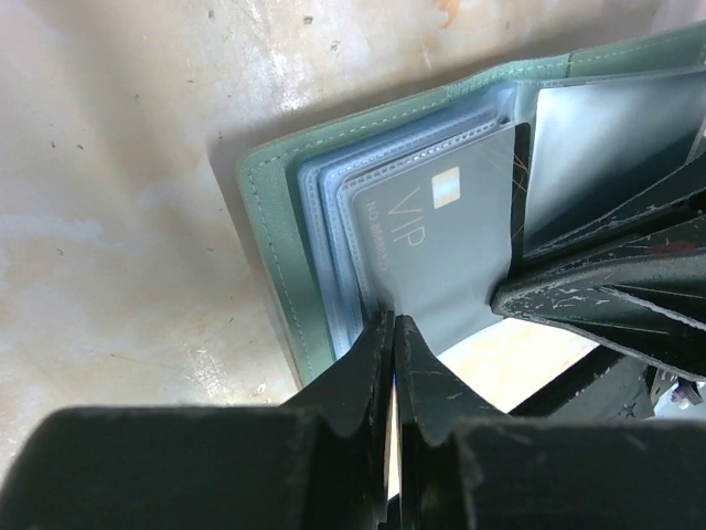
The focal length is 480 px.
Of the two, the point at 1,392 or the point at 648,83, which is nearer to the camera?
the point at 1,392

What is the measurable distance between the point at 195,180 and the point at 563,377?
0.832ft

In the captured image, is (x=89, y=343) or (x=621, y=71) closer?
(x=89, y=343)

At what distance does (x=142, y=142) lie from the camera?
10.2 centimetres

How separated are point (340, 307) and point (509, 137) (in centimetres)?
7.0

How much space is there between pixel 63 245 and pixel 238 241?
3.7 cm

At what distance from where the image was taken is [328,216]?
119 millimetres

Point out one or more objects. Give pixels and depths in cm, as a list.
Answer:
- card holder [279, 221]: 11.9 cm

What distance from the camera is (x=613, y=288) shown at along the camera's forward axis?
149 mm

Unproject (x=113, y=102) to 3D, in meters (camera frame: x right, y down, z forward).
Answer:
(-0.046, -0.032, 0.096)

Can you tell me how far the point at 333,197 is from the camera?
11.7 centimetres

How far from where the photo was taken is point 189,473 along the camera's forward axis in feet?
0.10

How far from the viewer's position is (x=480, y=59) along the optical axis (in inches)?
5.31

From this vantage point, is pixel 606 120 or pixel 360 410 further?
pixel 606 120

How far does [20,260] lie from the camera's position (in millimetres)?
101

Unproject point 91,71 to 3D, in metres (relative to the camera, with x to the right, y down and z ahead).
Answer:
(-0.049, -0.036, 0.092)

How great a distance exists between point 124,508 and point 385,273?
0.361ft

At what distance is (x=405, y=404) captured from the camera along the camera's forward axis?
0.261 ft
